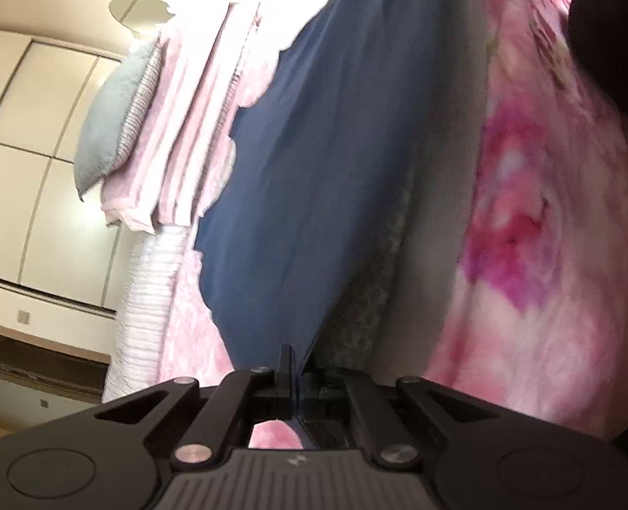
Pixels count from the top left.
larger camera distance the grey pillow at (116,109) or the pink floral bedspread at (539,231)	the grey pillow
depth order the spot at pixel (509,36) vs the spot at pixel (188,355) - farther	the spot at pixel (188,355)
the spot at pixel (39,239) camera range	69.6 inches
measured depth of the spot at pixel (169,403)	2.9 inches
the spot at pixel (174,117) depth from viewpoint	31.3 inches
